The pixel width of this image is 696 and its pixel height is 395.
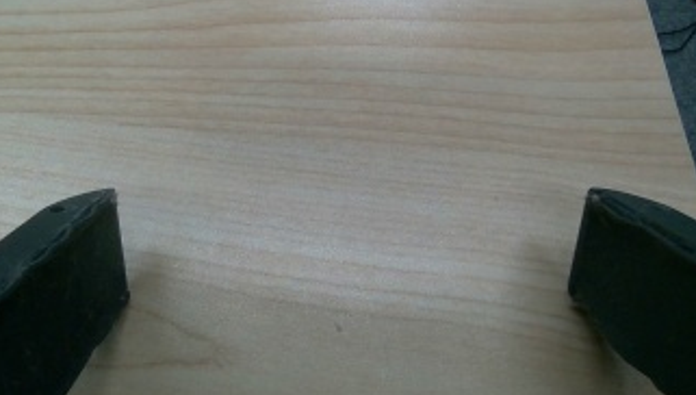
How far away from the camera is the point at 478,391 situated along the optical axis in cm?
9.3

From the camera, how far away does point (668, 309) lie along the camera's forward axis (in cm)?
7.0

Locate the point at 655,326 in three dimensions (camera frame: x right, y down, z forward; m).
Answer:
(0.044, 0.018, 0.072)

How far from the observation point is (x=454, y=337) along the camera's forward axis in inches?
3.82

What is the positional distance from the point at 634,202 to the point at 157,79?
10.8 cm

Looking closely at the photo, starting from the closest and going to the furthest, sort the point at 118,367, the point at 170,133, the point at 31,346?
the point at 31,346
the point at 118,367
the point at 170,133

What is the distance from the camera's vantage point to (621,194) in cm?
8.2

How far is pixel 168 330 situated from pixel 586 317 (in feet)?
0.278

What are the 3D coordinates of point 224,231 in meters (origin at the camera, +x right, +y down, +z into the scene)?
(-0.027, 0.007, 0.103)

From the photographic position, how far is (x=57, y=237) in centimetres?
6.4

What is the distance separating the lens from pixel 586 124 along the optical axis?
120 millimetres

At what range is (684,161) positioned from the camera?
117 millimetres

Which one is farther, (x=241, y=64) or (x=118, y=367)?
(x=241, y=64)

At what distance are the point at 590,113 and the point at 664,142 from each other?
0.058 ft

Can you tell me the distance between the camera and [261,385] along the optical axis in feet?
0.297

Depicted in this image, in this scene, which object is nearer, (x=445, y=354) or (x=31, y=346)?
(x=31, y=346)

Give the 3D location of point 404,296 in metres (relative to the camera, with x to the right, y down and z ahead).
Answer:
(0.011, 0.020, 0.100)

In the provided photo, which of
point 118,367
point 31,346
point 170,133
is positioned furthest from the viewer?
point 170,133

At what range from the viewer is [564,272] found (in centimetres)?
10.4

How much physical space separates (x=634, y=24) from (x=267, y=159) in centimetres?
10.8

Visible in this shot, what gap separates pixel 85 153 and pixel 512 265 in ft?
0.332

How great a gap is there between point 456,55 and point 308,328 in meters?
0.080

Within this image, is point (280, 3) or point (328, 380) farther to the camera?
point (280, 3)
